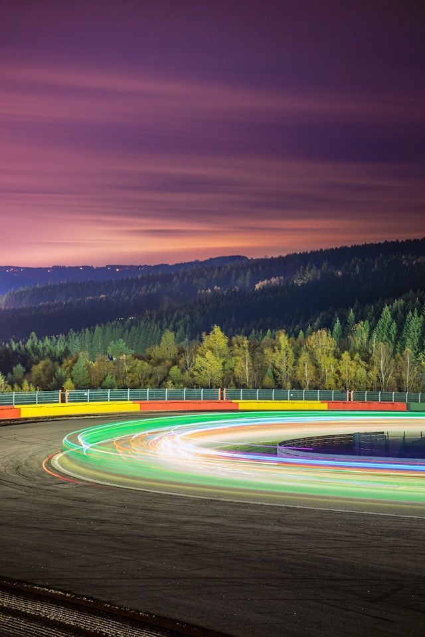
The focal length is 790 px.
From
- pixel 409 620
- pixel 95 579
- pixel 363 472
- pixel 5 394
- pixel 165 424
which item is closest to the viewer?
pixel 409 620

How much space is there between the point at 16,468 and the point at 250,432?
1275 centimetres

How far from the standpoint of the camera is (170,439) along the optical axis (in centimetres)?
2825

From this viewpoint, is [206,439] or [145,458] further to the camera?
[206,439]

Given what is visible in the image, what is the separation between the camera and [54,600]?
9.09m

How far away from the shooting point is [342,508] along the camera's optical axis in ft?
49.3

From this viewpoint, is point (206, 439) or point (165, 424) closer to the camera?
point (206, 439)

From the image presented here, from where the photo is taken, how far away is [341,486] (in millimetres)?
17688

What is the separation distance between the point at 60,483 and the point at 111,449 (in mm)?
6860

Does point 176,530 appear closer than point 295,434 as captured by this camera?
Yes

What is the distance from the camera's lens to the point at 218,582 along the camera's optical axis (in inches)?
383

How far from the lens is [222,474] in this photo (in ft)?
65.3

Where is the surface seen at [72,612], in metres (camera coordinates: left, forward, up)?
(1.53, 8.67, -3.21)

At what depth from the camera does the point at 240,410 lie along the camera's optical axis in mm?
49562

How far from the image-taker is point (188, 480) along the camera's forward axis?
1916cm

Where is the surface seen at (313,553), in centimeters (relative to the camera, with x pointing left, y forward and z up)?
(-144, 1126, -333)

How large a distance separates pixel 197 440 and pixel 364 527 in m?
15.6

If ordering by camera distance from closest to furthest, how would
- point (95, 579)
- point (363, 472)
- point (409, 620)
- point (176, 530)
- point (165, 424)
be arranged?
point (409, 620) < point (95, 579) < point (176, 530) < point (363, 472) < point (165, 424)

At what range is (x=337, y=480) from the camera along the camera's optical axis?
18.4 metres

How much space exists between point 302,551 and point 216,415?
2990cm

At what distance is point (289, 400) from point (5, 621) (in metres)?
48.7

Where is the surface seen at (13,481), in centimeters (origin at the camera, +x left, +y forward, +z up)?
(475, 1895, -389)

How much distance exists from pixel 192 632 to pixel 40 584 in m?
2.53
